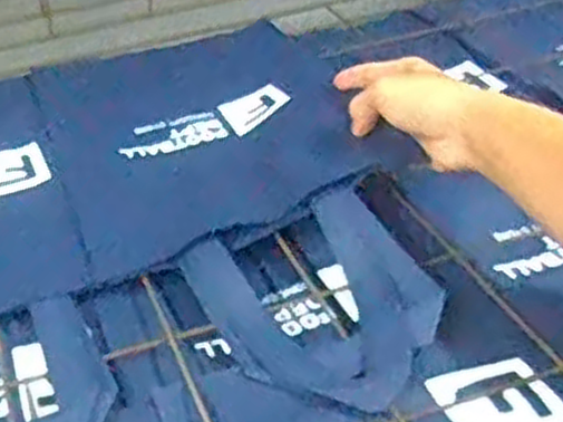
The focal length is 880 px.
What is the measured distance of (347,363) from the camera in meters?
0.521

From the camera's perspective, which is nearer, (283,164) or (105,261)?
(105,261)

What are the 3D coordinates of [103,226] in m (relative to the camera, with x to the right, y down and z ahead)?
(-0.129, 0.011, 0.628)

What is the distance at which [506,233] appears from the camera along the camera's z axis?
0.648 metres

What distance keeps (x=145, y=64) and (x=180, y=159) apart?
15.9 cm

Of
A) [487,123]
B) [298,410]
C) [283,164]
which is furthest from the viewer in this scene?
[283,164]

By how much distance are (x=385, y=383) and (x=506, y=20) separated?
537 mm

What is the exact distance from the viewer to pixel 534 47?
0.890 metres

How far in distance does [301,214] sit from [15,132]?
0.916 feet

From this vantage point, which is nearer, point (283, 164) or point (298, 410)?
point (298, 410)

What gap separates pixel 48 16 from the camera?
2.669ft

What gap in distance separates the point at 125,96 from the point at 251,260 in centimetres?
25.6

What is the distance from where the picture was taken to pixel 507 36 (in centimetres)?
89.9

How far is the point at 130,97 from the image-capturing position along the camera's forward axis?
2.567 ft

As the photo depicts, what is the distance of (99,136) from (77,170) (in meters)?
0.053

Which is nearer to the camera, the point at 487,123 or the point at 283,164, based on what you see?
the point at 487,123

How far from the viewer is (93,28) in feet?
2.764

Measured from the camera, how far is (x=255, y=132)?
0.732 m

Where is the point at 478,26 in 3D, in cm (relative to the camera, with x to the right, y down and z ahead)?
(19.6, -18.7, 91.0)

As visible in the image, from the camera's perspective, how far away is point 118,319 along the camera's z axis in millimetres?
566

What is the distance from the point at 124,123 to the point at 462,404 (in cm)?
38.6

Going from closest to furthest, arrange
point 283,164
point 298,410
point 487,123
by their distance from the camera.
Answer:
point 298,410, point 487,123, point 283,164

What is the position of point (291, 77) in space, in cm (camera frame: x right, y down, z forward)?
(0.8, -11.7, 77.1)
